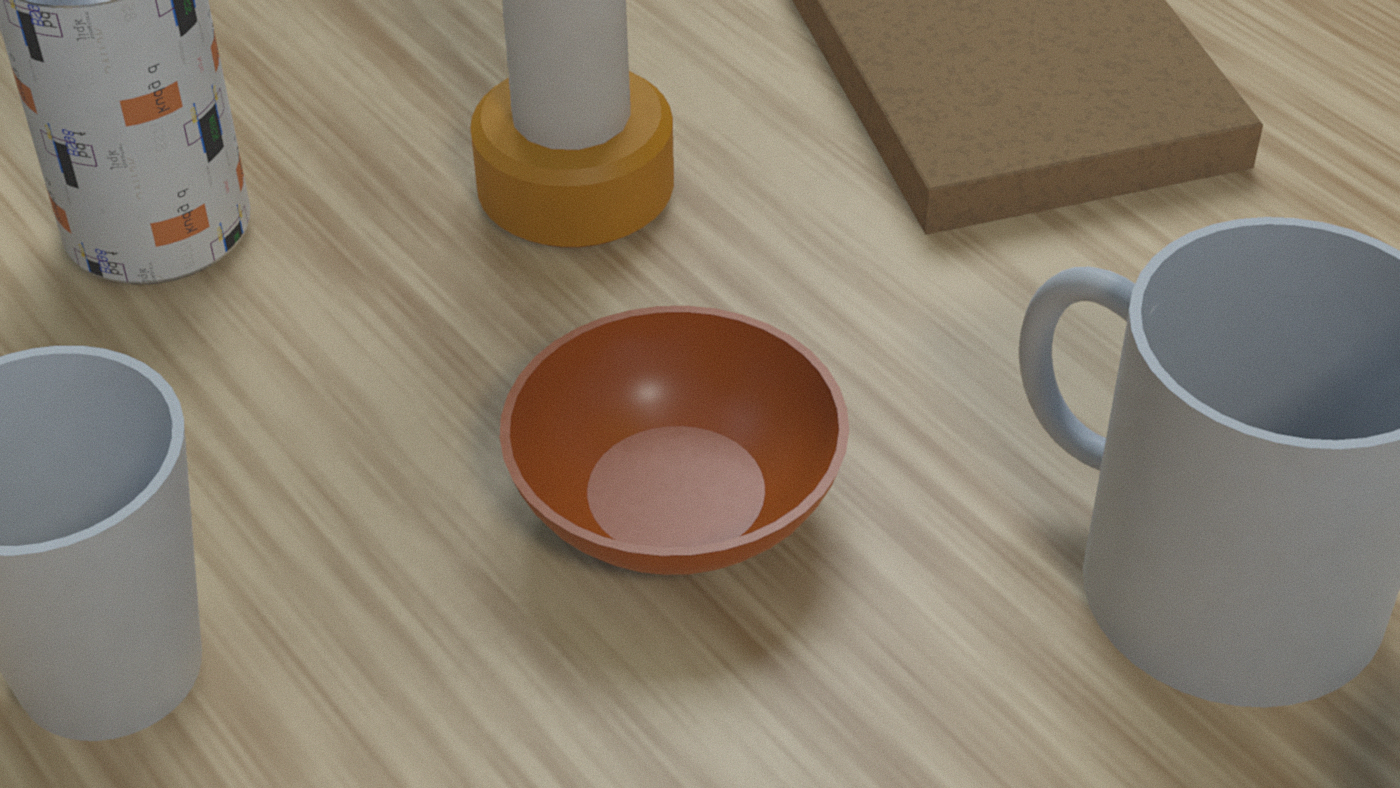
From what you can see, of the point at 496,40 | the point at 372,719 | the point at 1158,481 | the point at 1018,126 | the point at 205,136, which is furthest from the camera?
the point at 496,40

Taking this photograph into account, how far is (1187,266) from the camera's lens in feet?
1.950

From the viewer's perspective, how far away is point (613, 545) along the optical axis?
0.607m

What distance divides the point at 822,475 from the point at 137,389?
0.657 feet

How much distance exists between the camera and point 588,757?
59.6 centimetres

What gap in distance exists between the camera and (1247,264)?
0.603 m

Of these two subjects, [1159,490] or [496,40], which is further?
[496,40]

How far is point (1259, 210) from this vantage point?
0.761 metres

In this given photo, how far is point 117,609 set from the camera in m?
0.559

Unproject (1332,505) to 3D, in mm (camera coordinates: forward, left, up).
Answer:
(546, -162, -29)

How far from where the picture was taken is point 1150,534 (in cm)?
58.2

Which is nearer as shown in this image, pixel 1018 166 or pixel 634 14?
pixel 1018 166

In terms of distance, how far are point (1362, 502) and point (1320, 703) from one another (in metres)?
0.085

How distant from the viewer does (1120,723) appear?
1.976 feet

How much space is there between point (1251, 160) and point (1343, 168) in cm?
3.5

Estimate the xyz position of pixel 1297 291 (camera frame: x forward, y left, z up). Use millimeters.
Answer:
(608, -170, 29)
